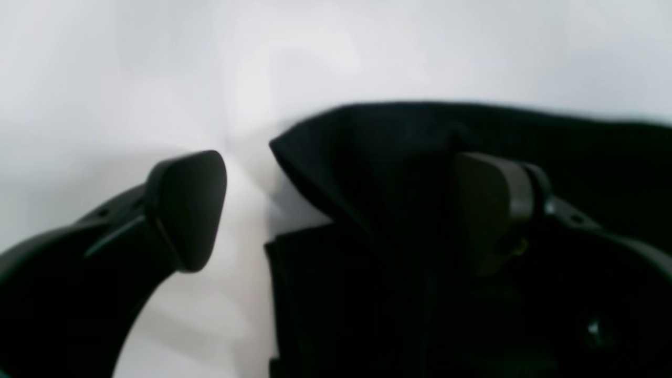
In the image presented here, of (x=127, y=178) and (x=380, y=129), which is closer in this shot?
(x=380, y=129)

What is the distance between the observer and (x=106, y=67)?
0.499ft

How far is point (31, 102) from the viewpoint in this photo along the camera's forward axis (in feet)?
0.53

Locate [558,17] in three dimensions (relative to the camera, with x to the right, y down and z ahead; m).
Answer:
(0.091, -0.074, 0.118)

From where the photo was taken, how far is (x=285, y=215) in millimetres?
130

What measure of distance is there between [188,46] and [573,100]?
0.588 feet

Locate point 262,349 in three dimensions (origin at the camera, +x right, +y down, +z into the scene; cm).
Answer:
(-4.0, 7.9, 14.3)

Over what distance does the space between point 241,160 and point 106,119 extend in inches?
3.24

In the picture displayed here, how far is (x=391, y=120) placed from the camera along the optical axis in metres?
0.11

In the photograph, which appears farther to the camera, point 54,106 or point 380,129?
point 54,106

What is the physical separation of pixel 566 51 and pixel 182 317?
21.9 centimetres

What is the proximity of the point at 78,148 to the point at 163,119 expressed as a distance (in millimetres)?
55

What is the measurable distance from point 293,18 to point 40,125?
15.8 cm

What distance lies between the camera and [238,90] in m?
0.14

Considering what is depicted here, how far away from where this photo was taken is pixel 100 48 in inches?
5.97

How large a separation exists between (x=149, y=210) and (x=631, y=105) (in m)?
0.17

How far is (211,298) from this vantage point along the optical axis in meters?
0.15

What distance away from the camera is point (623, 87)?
115 mm

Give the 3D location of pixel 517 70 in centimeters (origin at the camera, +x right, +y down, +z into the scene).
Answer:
(7.5, -5.2, 12.1)

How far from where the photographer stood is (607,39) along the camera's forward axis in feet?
0.38
